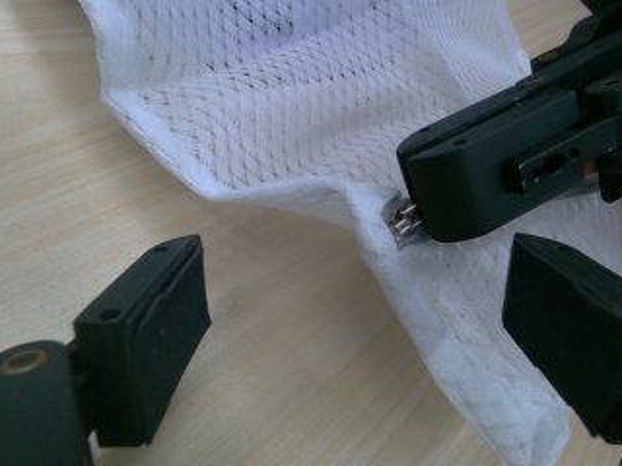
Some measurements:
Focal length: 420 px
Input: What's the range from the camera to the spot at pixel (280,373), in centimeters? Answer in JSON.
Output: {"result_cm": 13.8}
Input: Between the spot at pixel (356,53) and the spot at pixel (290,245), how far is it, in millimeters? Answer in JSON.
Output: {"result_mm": 111}
